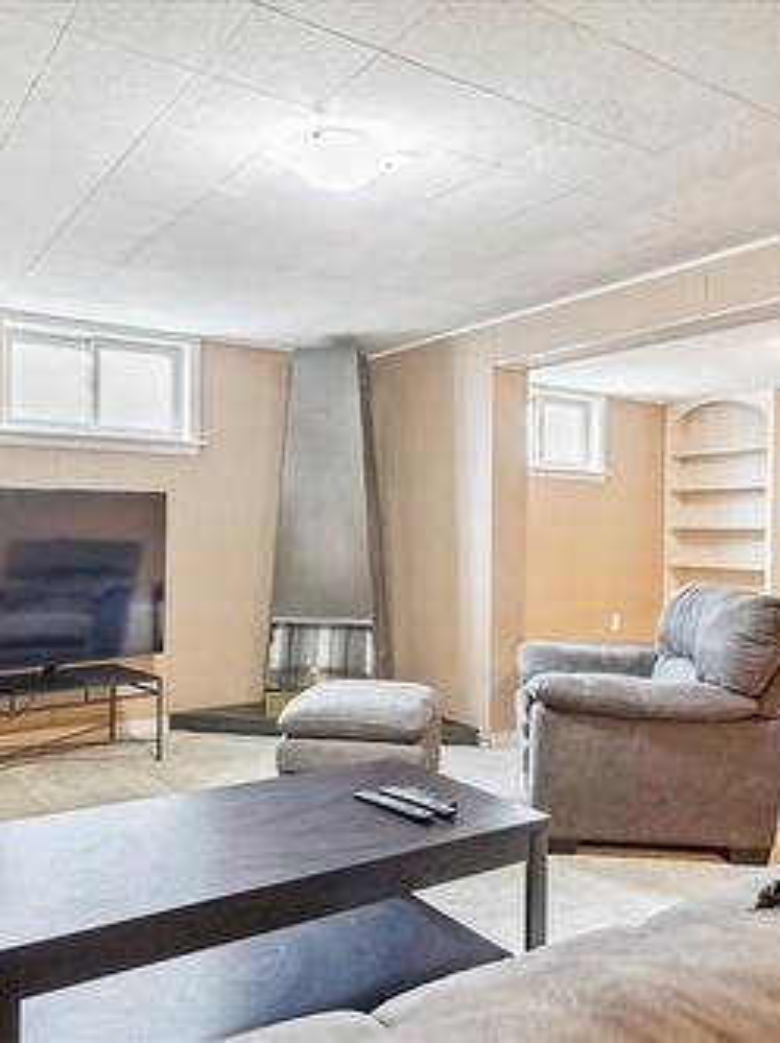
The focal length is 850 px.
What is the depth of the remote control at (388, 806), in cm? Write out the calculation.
Edges: (354, 792), (434, 822)
True span across the view ≈ 20.9 cm
Span in pixels = √((434 − 354)² + (822 − 792)²) = 85 px
Depth = focal length × true span / span in pixels = 850 × 20.9 / 85 = 209.0 cm
